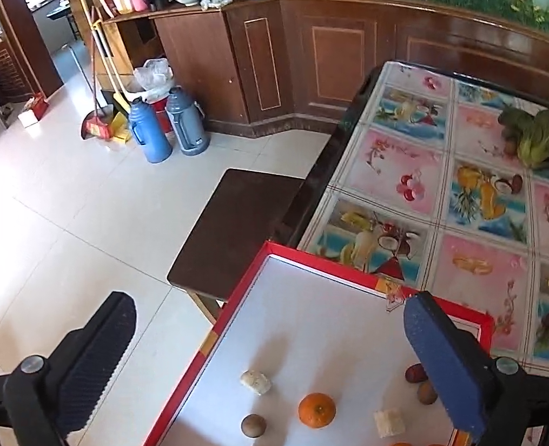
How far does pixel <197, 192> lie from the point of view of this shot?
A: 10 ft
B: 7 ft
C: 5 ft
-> C
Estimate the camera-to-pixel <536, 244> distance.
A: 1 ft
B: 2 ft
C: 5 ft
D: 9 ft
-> A
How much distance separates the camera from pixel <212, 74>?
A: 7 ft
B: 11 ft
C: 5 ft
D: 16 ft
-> C
